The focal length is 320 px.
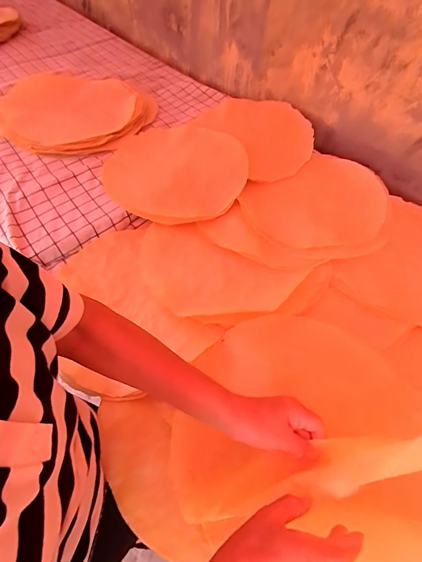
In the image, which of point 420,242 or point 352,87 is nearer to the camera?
point 420,242

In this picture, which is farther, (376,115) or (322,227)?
(376,115)

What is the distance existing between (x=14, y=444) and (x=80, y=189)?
655 mm

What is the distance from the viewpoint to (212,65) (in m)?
1.131

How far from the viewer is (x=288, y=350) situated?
0.548 meters

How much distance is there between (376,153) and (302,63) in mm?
327

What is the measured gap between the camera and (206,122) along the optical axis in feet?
3.276

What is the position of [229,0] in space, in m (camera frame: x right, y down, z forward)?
(0.056, -0.834, 0.896)

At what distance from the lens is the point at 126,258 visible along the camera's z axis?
66.6 cm

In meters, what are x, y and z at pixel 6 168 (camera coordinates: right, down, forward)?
(-0.514, -0.284, 0.776)

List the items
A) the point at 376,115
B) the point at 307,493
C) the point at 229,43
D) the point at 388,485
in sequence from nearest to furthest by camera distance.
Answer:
the point at 307,493, the point at 388,485, the point at 376,115, the point at 229,43

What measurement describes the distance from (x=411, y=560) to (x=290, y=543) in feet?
0.823

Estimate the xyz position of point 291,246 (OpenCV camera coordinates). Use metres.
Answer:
(0.173, -0.076, 0.679)

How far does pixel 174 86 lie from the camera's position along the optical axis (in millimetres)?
1075

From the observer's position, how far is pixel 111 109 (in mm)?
871

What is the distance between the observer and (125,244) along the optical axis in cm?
69.2

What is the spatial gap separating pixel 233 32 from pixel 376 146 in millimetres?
581

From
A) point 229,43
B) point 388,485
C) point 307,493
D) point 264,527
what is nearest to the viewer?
point 264,527

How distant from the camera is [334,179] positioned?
30.65 inches

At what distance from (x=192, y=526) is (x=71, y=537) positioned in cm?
15.3

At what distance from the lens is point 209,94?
1030 mm

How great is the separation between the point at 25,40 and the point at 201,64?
0.738 m

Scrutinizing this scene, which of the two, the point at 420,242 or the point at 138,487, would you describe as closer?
the point at 138,487
